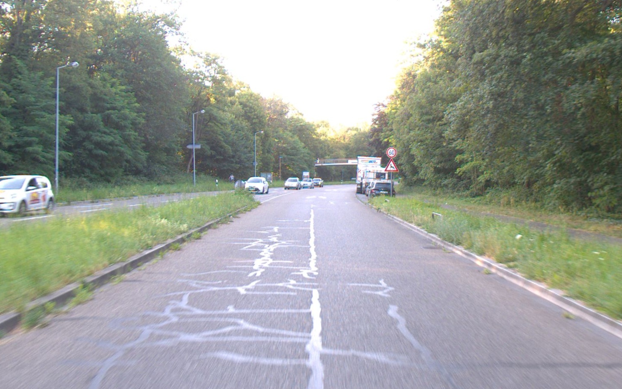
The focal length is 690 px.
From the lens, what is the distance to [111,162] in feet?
197

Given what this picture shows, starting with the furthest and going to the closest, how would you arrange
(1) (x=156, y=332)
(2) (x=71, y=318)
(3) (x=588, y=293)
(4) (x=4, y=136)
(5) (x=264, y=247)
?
(4) (x=4, y=136) → (5) (x=264, y=247) → (3) (x=588, y=293) → (2) (x=71, y=318) → (1) (x=156, y=332)

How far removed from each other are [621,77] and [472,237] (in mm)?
5521

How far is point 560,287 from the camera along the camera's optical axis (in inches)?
358

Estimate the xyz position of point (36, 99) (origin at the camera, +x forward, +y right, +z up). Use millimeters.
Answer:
(47271, -18684, 6143)

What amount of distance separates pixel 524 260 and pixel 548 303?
8.89 ft

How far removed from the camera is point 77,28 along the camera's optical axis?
1908 inches

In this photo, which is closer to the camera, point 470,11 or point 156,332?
point 156,332

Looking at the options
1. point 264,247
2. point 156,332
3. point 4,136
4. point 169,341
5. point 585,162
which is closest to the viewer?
point 169,341

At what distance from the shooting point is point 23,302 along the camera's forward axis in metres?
7.61

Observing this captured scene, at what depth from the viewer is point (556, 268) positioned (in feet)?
31.6

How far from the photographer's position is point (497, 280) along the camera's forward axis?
35.3ft

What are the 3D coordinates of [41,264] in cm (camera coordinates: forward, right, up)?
(881, -339, -84)

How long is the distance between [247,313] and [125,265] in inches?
152

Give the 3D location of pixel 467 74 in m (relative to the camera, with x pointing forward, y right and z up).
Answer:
(20.60, 4.73, 3.47)

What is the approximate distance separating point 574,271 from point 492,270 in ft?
8.74

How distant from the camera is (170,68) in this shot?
224 ft

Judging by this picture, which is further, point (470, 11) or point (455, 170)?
point (455, 170)

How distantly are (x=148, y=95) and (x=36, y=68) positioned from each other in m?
15.9

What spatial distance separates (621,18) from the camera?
53.7 feet

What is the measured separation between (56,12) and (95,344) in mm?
47389

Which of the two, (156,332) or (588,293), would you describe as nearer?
(156,332)

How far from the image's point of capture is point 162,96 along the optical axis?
7042 cm
